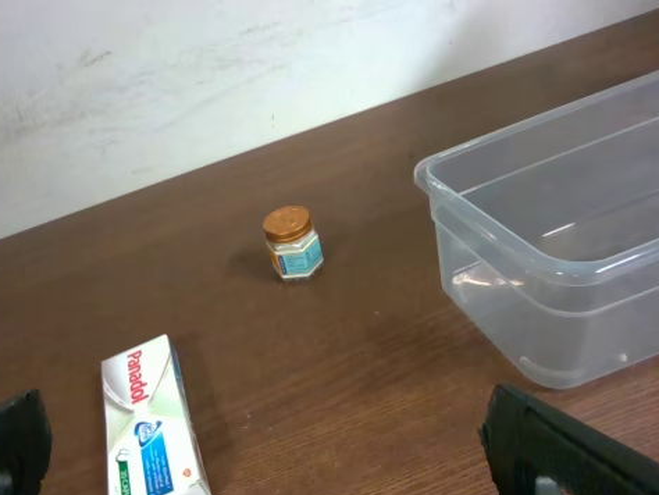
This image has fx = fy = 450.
Input: How far am I from the container at (573,196), measured at the fingertips in centimeters?
Output: 33.1 centimeters.
Input: Does the end effector have to travel left to line up with the small white carton at (153,460)? Answer yes or no.
Output: Yes.
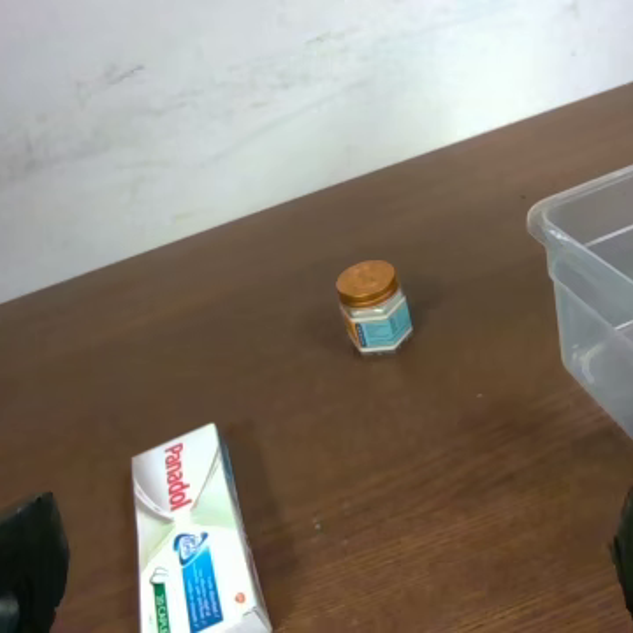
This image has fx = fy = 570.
Input: How far am I from the small gold-lidded jar at (373,301), measured at the fingertips in centimeters?
Output: 26.9 centimeters.
Input: Does the end effector have to travel left to line up with the small white carton at (197,581)? Answer yes or no.
Output: Yes.
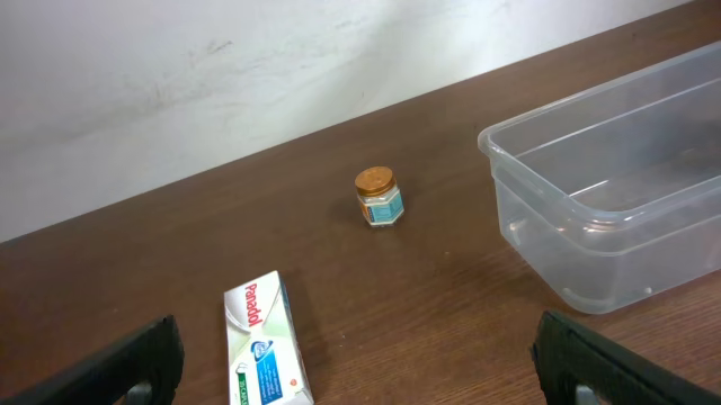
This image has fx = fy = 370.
Input: How far am I from the small white carton at (268,381), measured at the fingertips in centimeters?
Output: 18.0 centimeters.
Input: Does the end effector have to travel left to line up with the box at (606,158)? Answer yes or no.
Output: No.
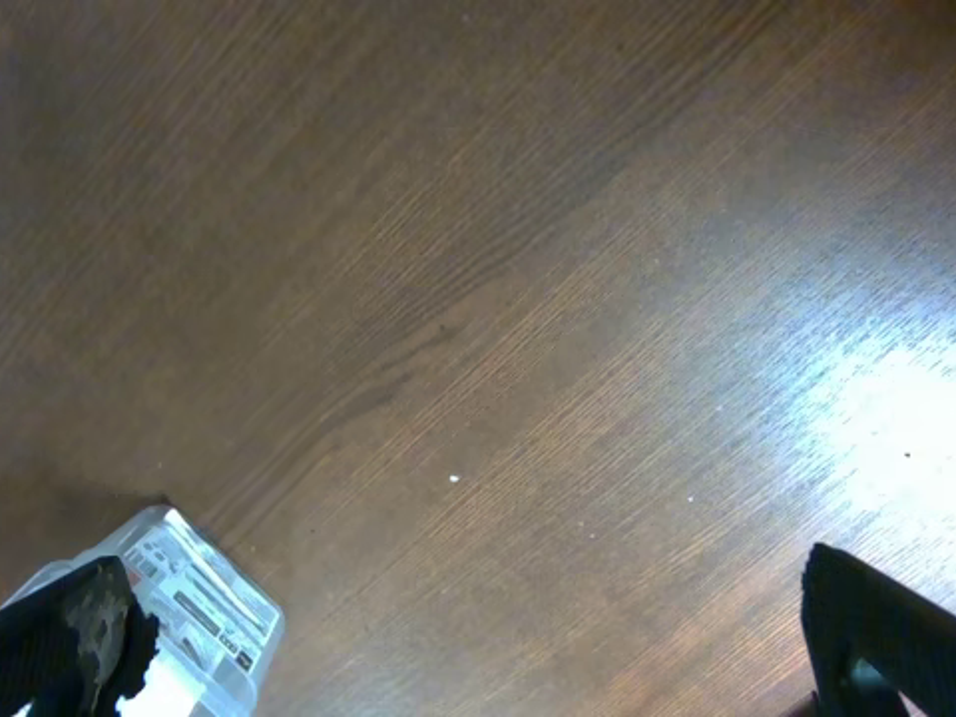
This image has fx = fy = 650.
Input: How far am I from the small white bottle at (220,616), measured at the fingertips in centimeters?
Output: 31.3 centimeters.
